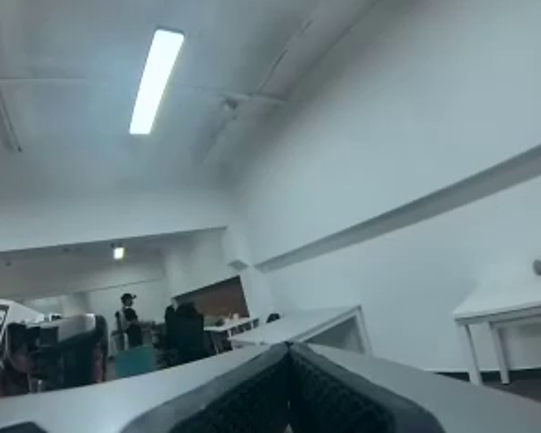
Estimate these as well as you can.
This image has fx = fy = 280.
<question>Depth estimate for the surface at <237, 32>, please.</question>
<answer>244.3 cm.</answer>
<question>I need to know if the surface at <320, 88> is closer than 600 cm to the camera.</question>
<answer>Yes.</answer>
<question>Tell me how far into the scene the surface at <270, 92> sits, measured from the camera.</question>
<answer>311.3 cm.</answer>
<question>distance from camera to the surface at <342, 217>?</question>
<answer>269.3 cm.</answer>
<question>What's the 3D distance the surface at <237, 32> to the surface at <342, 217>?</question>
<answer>213.1 cm.</answer>
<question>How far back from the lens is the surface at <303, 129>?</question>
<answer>303.5 cm.</answer>
